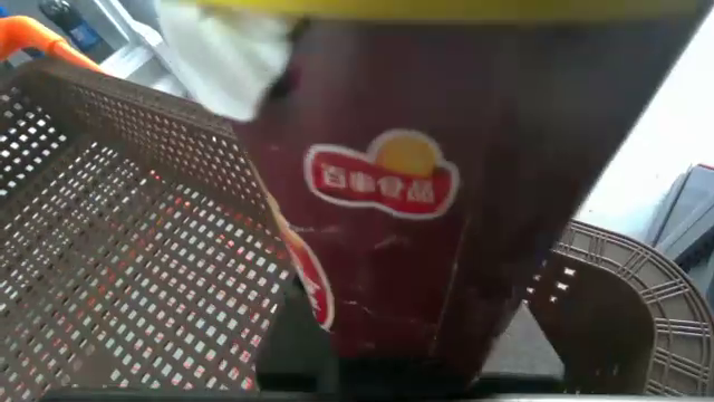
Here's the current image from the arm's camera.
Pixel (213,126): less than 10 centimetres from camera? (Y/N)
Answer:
N
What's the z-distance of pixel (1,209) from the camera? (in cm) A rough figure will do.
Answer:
37
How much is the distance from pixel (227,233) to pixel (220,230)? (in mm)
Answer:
8
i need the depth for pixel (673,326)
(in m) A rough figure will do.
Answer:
0.14
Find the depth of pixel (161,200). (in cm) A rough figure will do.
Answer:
34
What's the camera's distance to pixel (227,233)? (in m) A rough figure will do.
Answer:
0.30
